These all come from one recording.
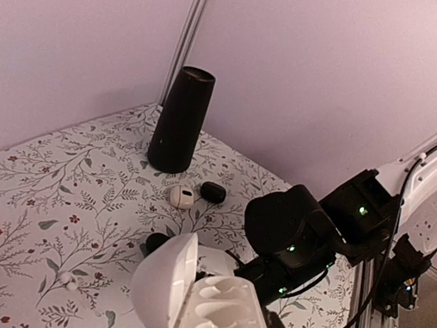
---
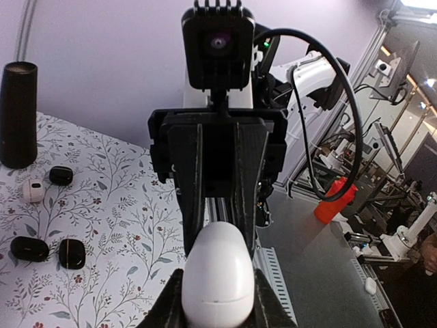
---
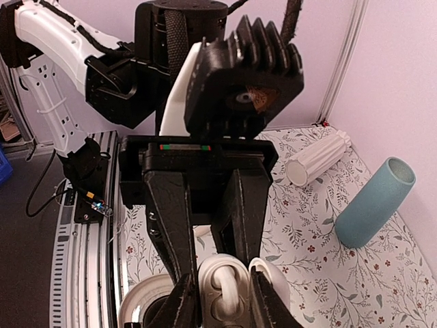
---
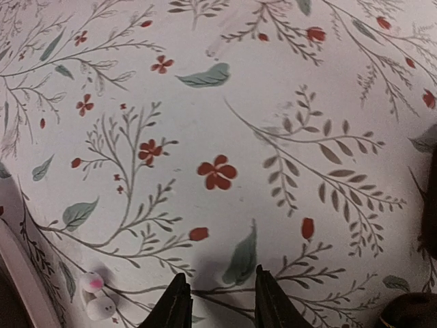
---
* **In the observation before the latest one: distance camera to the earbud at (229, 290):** 0.09 m.
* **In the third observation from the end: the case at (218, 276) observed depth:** 0.07 m.
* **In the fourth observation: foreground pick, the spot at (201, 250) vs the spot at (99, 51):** The spot at (201, 250).
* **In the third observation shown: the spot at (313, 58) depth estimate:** 0.64 m.
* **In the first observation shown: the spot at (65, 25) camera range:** 0.46 m.
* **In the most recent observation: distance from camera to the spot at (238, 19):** 0.12 m.
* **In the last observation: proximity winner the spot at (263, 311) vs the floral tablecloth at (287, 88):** The spot at (263, 311).
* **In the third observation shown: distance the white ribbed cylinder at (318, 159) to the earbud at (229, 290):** 0.51 m.
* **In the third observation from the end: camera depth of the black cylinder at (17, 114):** 0.32 m.
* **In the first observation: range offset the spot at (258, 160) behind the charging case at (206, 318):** 0.77 m.
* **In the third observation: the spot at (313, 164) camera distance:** 0.53 m.
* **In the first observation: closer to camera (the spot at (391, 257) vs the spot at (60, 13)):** The spot at (60, 13).
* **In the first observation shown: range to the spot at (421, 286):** 0.59 m.
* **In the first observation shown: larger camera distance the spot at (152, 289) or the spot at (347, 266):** The spot at (347, 266).
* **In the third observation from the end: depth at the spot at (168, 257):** 0.40 m.
